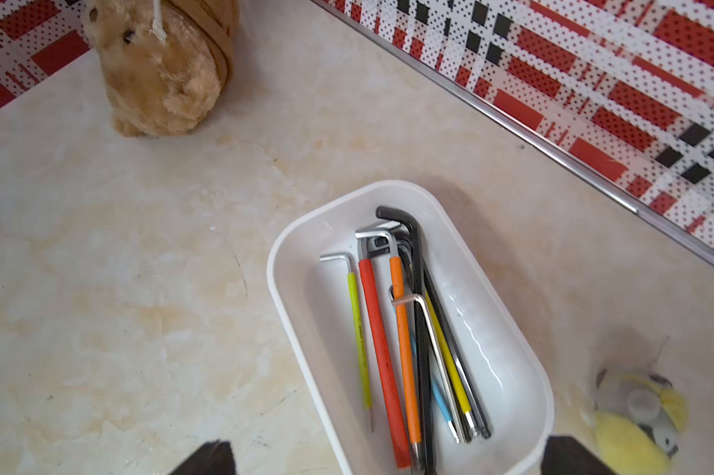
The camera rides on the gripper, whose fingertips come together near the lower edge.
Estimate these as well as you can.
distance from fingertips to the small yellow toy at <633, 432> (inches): 10.7
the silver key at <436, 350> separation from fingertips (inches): 9.2
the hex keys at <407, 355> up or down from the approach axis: down
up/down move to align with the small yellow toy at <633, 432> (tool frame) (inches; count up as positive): -5.4
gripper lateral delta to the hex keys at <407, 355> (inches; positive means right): 0.9
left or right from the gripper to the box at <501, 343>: right
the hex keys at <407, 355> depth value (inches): 12.4
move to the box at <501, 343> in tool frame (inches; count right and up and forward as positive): 4.3, -4.1, 7.6
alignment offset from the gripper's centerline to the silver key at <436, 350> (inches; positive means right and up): 2.0, -4.5
